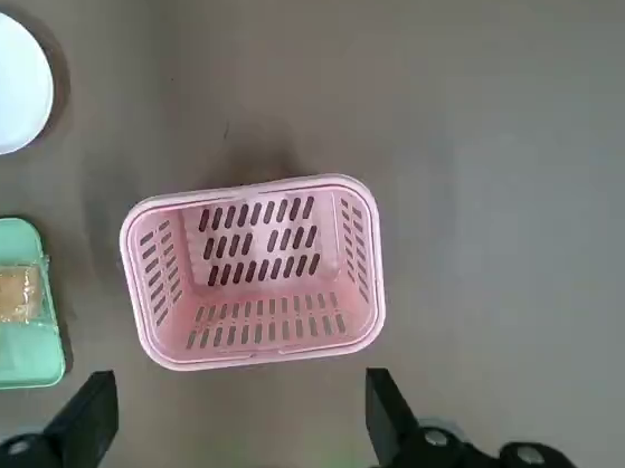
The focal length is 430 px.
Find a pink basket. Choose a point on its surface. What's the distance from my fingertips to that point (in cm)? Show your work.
Where the fingertips would meet: at (244, 372), depth ≈ 15.6 cm
Pink basket: at (261, 274), depth ≈ 62.5 cm
Forward = object depth - fingertip depth = 62.5 - 15.6 = 46.9 cm
Right of the fingertips ≈ -0.2 cm
Down from the fingertips ≈ 2.2 cm
Total distance = √(forward² + right² + down²) = √(46.9² + (-0.2)² + 2.2²) = 47.0 cm
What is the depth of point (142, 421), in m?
0.682
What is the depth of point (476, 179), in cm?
58.4
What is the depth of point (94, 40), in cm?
56.0
